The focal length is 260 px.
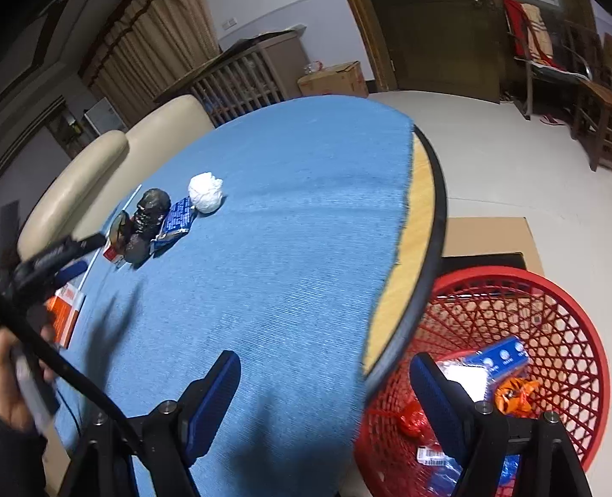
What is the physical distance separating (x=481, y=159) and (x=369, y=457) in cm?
142.4

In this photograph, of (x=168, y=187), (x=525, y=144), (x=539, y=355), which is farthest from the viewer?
(x=525, y=144)

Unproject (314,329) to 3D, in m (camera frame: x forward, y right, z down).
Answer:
(0.174, 0.006, 0.055)

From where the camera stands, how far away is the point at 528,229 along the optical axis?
12.63 inches

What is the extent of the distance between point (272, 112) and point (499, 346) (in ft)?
2.092

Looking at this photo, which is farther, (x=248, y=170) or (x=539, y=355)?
(x=248, y=170)

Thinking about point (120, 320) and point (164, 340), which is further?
point (120, 320)

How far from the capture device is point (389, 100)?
74.82 inches

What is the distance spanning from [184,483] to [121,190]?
0.902 meters

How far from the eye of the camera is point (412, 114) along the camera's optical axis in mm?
1619

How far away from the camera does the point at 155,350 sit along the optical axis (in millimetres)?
223

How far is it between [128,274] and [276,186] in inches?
11.02

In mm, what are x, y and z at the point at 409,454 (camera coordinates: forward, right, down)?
(200, 111, 221)

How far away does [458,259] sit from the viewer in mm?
337

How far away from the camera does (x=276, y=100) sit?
1874mm

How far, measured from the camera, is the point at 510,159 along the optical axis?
1.011m

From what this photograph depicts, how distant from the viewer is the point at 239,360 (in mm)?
107

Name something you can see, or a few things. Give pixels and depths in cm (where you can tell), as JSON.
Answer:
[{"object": "red mesh basket", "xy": [573, 305]}, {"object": "worktop", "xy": [420, 220], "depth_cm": 20.0}, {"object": "orange wrapper", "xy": [514, 394], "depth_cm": 17.1}, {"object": "black bag", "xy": [148, 220], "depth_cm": 32.9}, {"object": "red scrap", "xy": [411, 420], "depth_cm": 20.1}]
